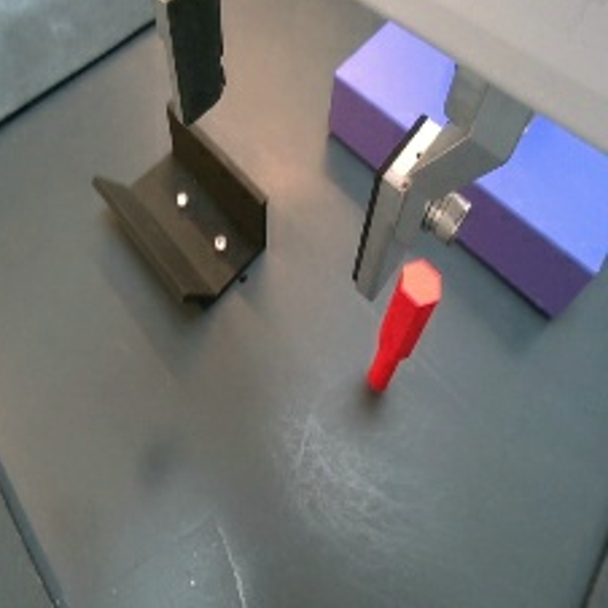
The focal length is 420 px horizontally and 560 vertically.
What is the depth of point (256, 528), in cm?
26.6
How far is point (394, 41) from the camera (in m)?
0.391
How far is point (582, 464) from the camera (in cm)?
28.1
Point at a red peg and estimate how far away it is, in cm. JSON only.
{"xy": [402, 326], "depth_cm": 24.0}
